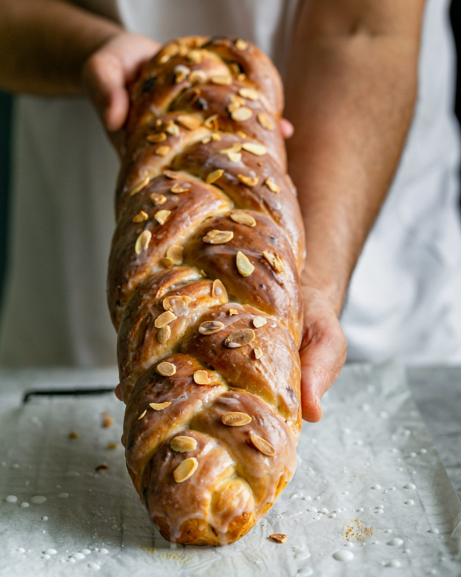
depth of the braided bread loaf
Round it. Reply in plain English.
I'd estimate 28 inches.
Is the camera closer to point 246,464 than to point 143,180?
Yes.
Say the depth of point 292,365. Round it. Reply in plain English.
Its depth is about 27 inches.
Give me the direct distance from the braided bread loaf near 208,289 to point 288,232. Round it. Reply in plain English.
That's roughly 4 inches.
Give me the range from the camera to point 288,232. Round it. Reply in plain English.
It's about 29 inches away.
